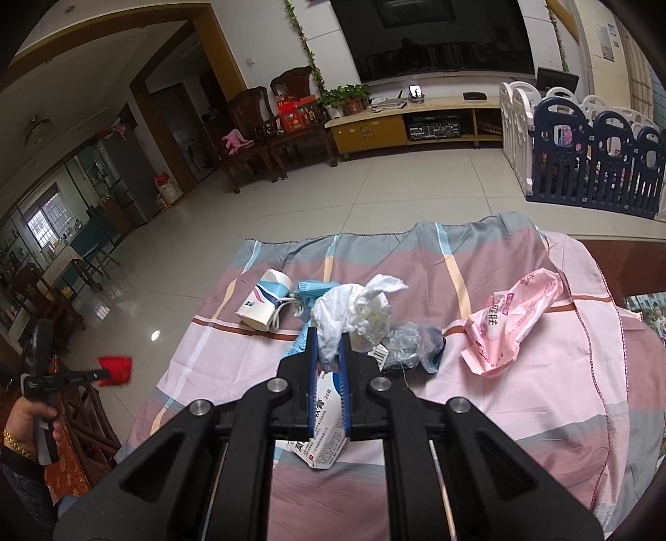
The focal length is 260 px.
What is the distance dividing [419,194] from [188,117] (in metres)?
4.708

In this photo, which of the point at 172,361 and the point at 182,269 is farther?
the point at 182,269

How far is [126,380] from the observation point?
41.14 inches

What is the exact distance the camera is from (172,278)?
170.5 cm

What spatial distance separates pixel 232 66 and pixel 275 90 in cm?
66.9

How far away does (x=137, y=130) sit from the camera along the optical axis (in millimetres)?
2988

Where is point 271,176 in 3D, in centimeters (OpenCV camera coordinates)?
(-57.5, -92.4, 235.9)

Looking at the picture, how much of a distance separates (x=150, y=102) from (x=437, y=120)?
14.392 ft

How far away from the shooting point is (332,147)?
2.104 m

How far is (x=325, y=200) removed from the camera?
1.731 metres

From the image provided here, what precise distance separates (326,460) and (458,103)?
219.9cm

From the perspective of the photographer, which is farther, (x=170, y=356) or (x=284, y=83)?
(x=284, y=83)

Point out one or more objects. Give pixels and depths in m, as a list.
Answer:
- tipped paper cup (264, 306): 0.342 m
- white bag (354, 308): 0.141 m

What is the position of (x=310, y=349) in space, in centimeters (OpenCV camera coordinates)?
(-0.8, 3.3, 10.3)

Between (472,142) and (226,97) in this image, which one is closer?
(472,142)

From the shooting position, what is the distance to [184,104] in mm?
3572

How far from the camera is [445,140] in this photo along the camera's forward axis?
5.681ft

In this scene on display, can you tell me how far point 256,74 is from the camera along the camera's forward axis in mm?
2125
